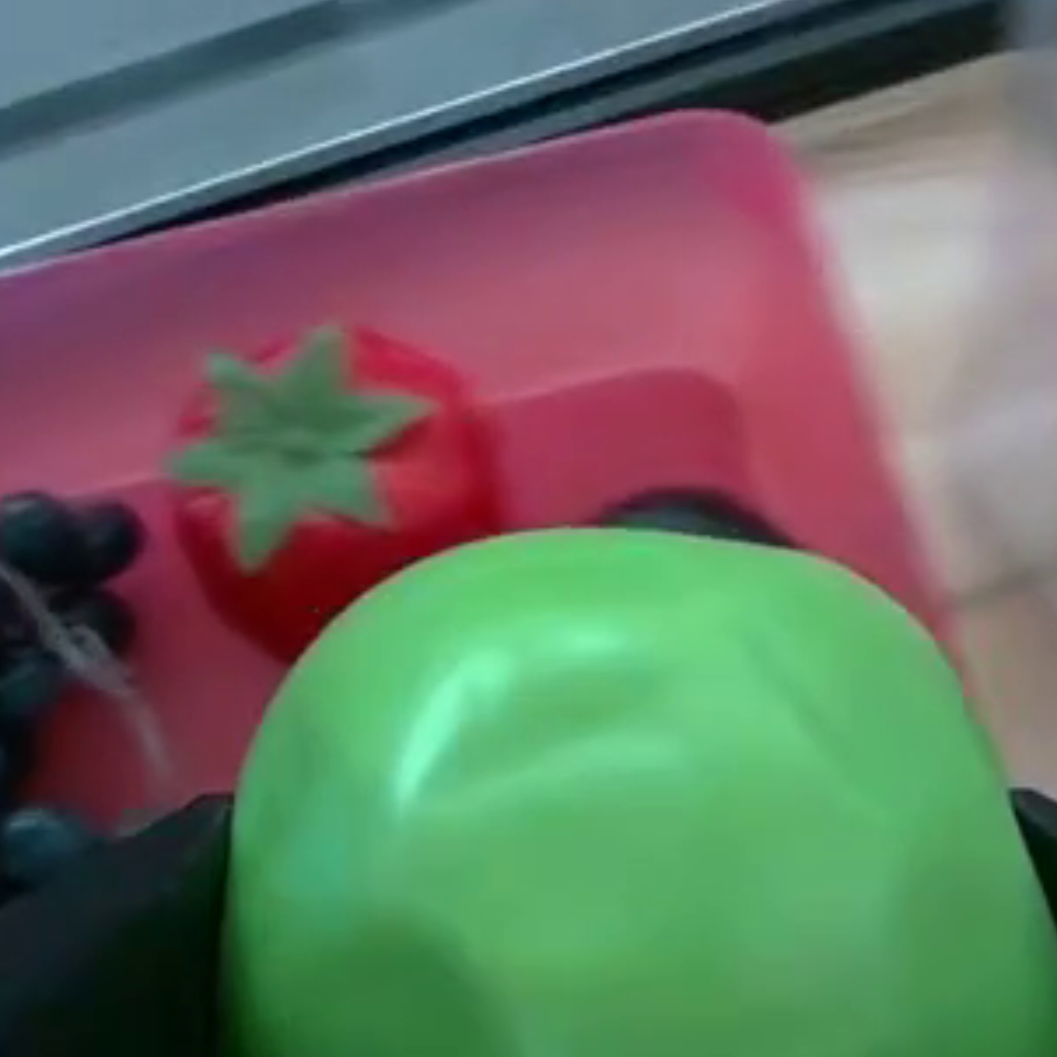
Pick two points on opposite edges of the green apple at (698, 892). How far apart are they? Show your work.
Physical size ≈ 6.2 cm
Edges: (229, 892), (1041, 892)
Size in the image = 1041 - 229 = 812 px
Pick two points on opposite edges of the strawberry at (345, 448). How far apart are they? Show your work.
Physical size ≈ 6.0 cm
Edges: (185, 549), (461, 376)
Size in the image = √((461 - 185)² + (549 - 376)²) = 326 px
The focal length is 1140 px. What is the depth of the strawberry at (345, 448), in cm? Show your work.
Depth = focal length · physical size / size in the image = 1140 · 6.0 / 326 = 21.0 cm
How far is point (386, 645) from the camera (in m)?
0.086
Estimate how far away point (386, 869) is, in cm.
7.6
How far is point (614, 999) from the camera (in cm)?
7.2
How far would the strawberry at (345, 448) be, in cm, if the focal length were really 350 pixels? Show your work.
Depth = focal length · physical size / size in the image = 350 · 6.0 / 326 = 6.4 cm
